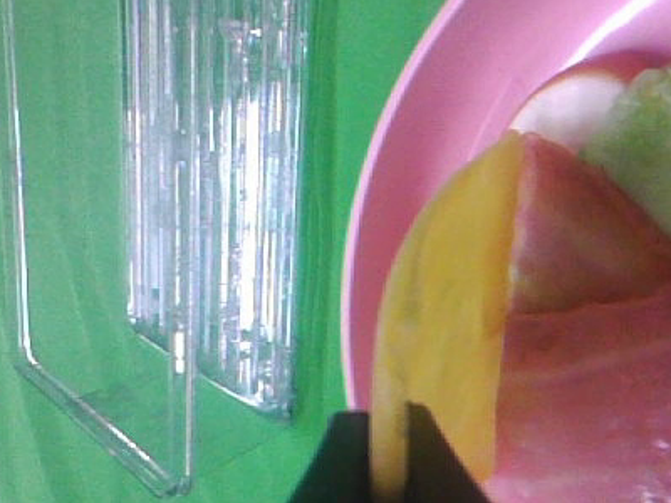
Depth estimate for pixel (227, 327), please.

12.3 inches.

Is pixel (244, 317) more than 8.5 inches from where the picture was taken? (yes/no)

Yes.

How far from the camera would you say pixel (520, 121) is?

6.8 inches.

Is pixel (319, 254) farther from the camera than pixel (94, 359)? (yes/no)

No.

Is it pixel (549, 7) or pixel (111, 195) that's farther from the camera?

Pixel (111, 195).

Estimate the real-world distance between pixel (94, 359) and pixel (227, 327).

4.8 inches.

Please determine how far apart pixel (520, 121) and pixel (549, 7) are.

1.0 inches.

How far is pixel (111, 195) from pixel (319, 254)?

5.5 inches.

